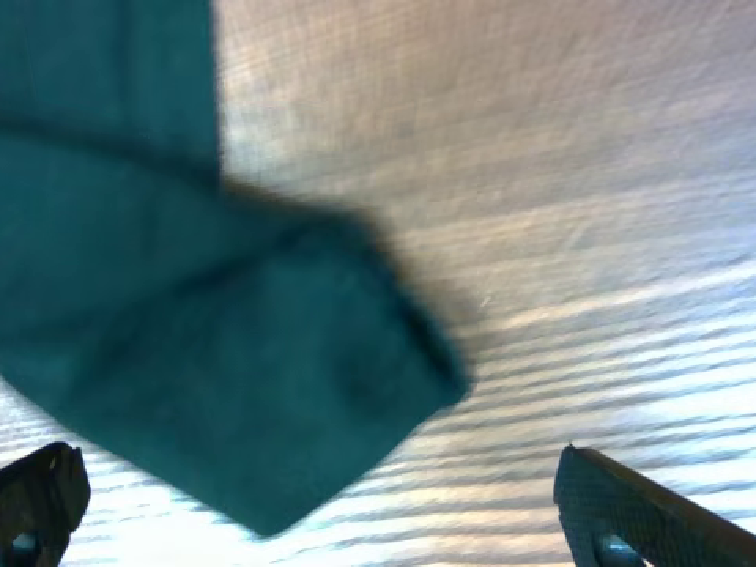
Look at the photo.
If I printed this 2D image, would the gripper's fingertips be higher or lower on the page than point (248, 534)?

Higher

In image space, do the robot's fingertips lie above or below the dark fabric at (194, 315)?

Below

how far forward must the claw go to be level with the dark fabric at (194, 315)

Roughly 7.3cm

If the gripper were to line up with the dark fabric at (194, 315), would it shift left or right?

Left

